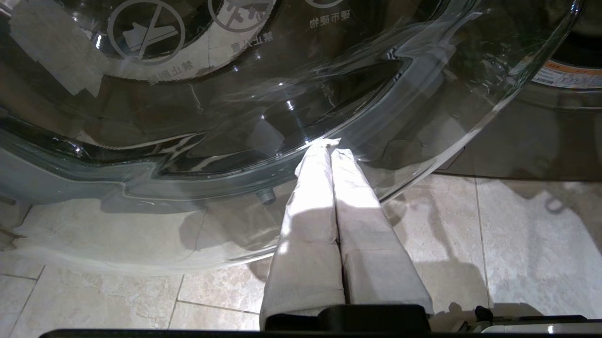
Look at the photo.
Does the gap between the lens and point (192,319) exceed 0.3 meters? Format: JSON
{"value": true}
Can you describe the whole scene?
Two pale, wrapped gripper fingers point up from the bottom of the view toward a large, transparent curved door with warning symbols on it. Beige floor tiles show below and through the clear rim. Bright light falls on the fingers and floor, leaving shadows and reflections.
What's the range from the camera to the tiled floor at (518,244)? Give it in m. Format: JSON
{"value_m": 0.700}
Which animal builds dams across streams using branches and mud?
The beaver
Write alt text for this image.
A gripper with two pale, wrapped fingers reaches toward a curved, see-through door above a tiled floor.
